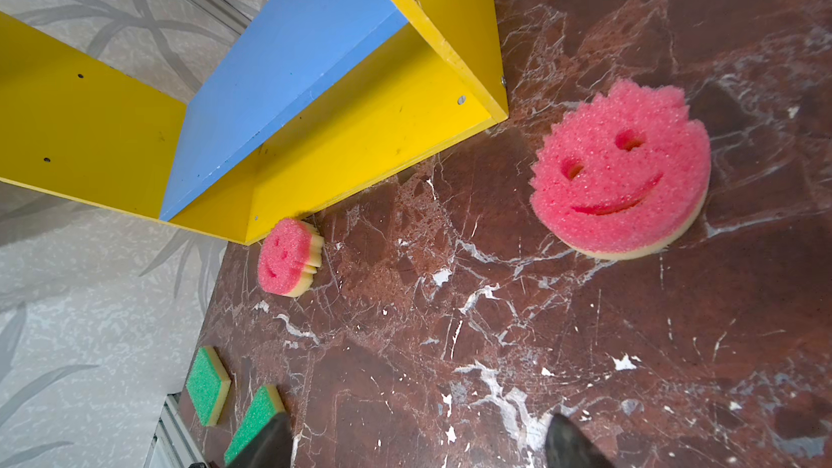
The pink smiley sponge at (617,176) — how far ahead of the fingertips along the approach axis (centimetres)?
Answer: ~13.9cm
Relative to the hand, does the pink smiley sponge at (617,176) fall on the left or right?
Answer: right
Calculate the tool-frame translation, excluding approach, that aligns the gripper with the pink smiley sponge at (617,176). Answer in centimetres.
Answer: 12.9cm right and 2.3cm up
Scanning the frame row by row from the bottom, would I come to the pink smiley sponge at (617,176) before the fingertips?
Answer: no
